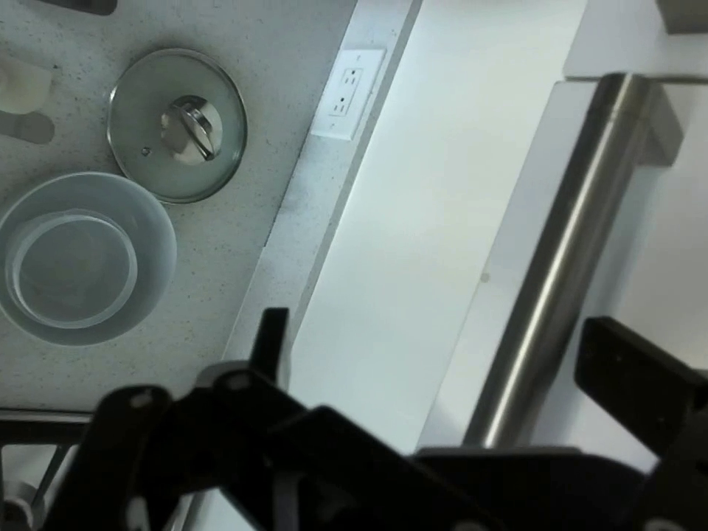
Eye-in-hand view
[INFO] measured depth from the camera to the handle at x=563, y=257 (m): 0.15
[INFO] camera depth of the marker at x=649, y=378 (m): not in view
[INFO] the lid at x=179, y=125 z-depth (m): 0.61
